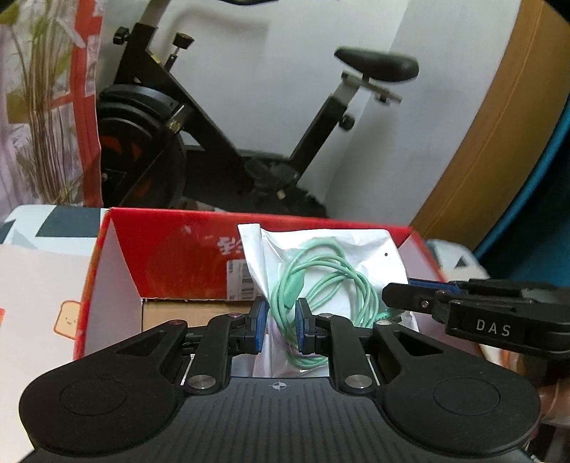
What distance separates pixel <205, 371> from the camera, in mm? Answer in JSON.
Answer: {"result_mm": 64}
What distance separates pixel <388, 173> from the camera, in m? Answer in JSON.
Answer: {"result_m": 0.836}
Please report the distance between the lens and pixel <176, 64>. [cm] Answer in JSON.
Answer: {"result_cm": 74.2}
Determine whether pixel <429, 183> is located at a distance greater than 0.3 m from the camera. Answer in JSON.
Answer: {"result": true}
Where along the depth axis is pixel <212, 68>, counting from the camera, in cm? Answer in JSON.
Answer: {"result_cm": 78.1}
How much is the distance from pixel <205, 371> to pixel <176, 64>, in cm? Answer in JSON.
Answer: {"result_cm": 100.6}
